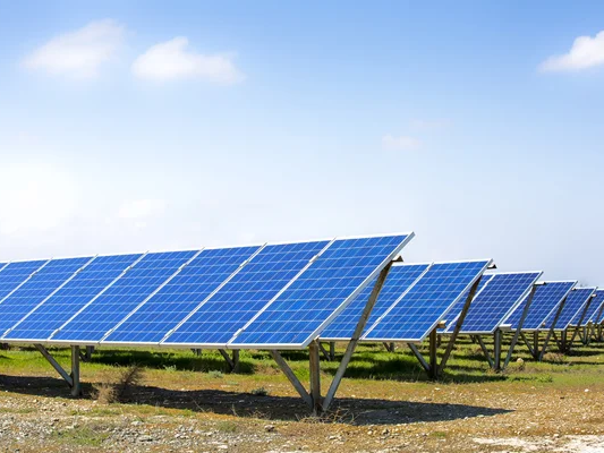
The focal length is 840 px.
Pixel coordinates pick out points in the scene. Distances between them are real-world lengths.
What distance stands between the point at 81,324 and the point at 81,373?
285 inches

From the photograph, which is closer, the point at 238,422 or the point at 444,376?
the point at 238,422

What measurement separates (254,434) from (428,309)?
12299mm

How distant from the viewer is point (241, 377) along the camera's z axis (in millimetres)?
25794

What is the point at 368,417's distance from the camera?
53.5 feet

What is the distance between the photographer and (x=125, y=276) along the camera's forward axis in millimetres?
21473

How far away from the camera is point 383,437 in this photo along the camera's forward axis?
13.6m

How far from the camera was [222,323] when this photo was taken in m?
16.5

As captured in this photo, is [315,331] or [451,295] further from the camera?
[451,295]

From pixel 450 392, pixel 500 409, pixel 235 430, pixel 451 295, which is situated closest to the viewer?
pixel 235 430

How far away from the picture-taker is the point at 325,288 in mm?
16229

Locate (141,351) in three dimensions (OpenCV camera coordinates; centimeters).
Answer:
(-673, 524, 3504)

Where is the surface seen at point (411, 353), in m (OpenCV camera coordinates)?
(4.79, 5.56, 36.34)

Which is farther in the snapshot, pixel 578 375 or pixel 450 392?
pixel 578 375

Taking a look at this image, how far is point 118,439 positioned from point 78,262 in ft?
37.6

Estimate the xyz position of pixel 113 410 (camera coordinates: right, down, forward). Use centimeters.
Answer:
(-375, 367, 1670)

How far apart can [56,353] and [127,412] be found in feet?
62.4

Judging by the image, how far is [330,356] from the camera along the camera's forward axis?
34205mm

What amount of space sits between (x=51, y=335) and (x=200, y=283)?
148 inches

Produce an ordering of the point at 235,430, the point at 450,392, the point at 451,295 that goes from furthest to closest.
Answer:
the point at 451,295, the point at 450,392, the point at 235,430

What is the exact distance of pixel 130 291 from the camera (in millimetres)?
20186

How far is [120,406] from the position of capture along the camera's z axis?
57.6 ft

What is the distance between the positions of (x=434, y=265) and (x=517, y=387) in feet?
22.8
